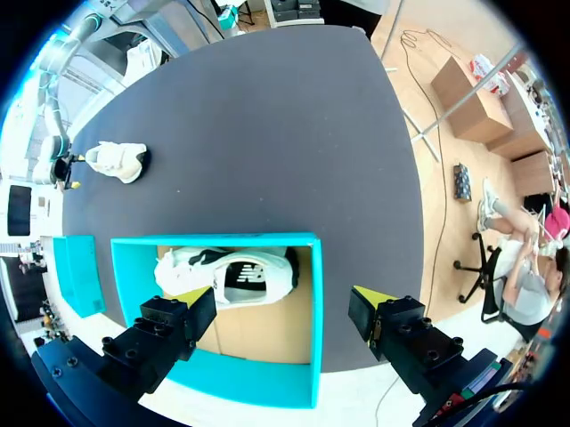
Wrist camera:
Compare the depth of the spot at 211,300 and the spot at 388,198; which is closer to the camera?
(A) the spot at 388,198 (B) the spot at 211,300
-> B
Measure the straight-line distance from the spot at 388,198 to the spot at 213,152.
(A) 372 mm (B) 226 mm (C) 611 mm
-> A
Tell me: the spot at 183,314 or the spot at 213,152, which is nearer the camera?
(A) the spot at 183,314 (B) the spot at 213,152
-> A
